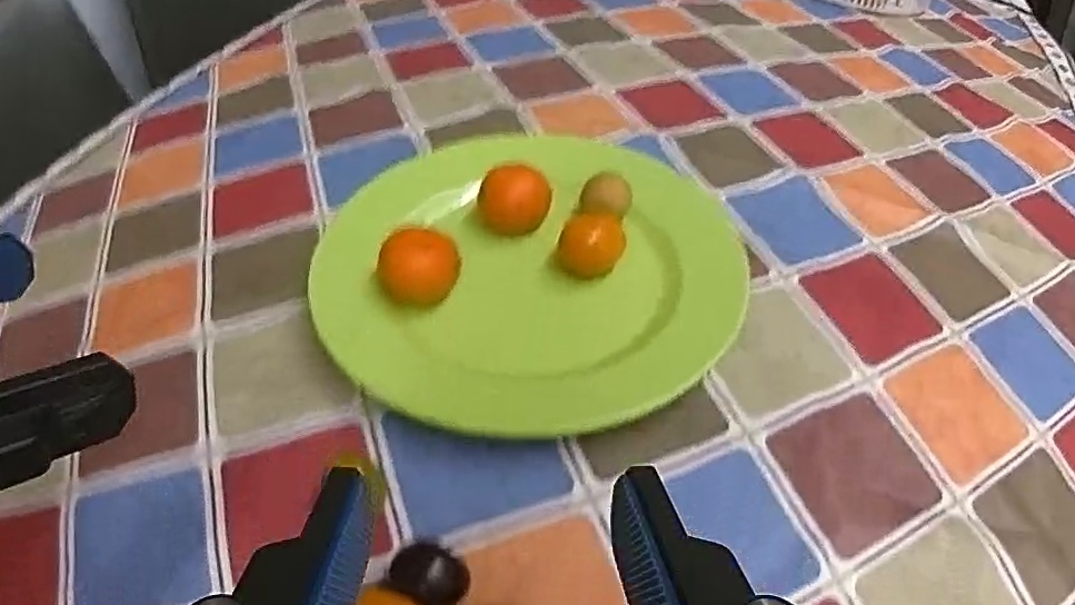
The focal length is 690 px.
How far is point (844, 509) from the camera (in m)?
0.25
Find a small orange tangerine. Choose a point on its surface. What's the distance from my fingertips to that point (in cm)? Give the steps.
Where the fingertips would meet: pixel (497, 488), depth ≈ 12.9 cm
Small orange tangerine: pixel (416, 263), depth ≈ 32.6 cm
Forward = object depth - fingertip depth = 32.6 - 12.9 = 19.7 cm
Right of the fingertips ≈ -3.7 cm
Down from the fingertips ≈ -5.4 cm
Straight-line distance = √(forward² + right² + down²) = √(19.7² + (-3.7)² + (-5.4)²) = 20.8 cm
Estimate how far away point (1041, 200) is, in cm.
39.9
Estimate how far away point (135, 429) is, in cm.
30.0
